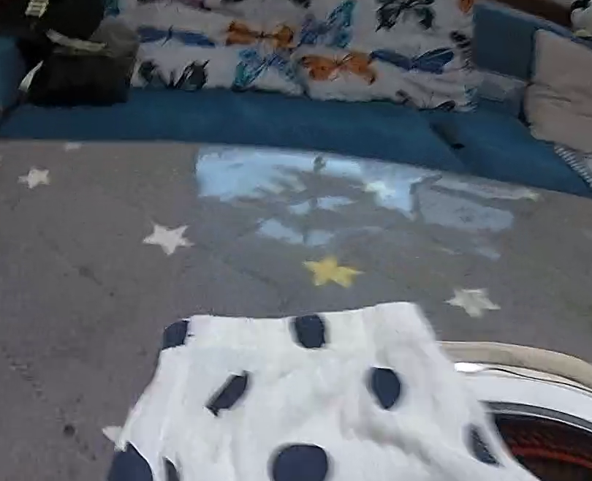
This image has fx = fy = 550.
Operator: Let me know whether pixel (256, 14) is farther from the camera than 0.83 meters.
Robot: Yes.
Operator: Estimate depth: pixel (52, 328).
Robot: Estimated at 21.4 centimeters.
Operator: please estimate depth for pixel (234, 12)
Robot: The depth is 154.9 centimeters.
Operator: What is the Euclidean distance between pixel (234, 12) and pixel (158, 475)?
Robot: Around 160.0 centimeters.
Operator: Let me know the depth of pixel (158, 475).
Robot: About 15.6 centimeters from the camera.
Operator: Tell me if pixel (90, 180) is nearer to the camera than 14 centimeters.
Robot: No.
